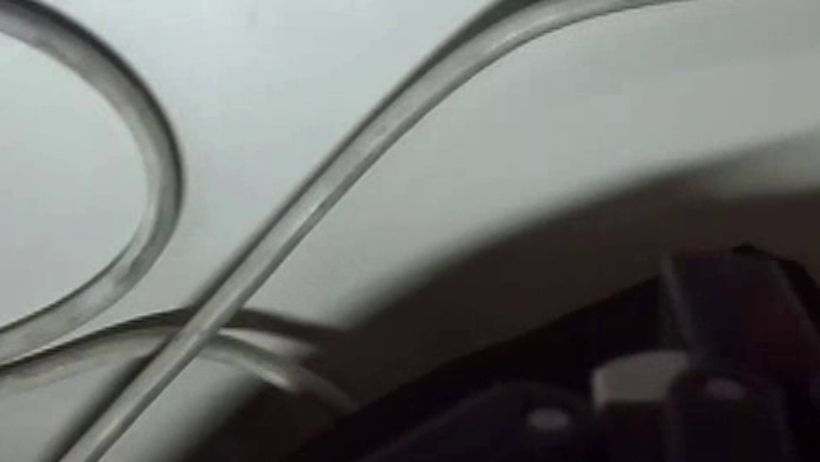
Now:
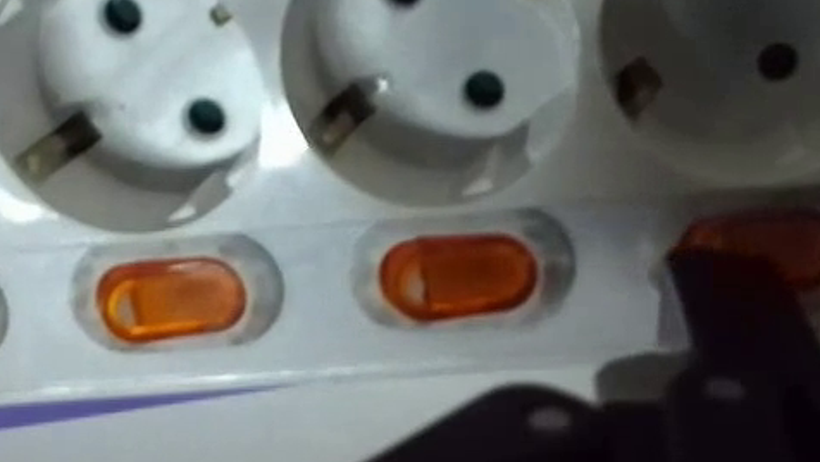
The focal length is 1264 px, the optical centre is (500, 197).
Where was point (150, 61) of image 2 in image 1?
out of view
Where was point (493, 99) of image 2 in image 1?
out of view
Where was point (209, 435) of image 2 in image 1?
out of view
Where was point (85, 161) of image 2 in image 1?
out of view
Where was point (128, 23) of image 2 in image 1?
out of view
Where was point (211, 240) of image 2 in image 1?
out of view
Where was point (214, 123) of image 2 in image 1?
out of view
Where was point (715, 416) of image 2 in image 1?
on the gripper
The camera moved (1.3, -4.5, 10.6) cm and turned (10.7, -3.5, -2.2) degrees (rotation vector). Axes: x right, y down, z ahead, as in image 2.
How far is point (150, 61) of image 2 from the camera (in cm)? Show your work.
In image 1: out of view, so can't triangulate
Estimated depth ≈ 18.1 cm
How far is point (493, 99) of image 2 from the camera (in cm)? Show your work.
In image 1: out of view, so can't triangulate
Estimated depth ≈ 17.8 cm
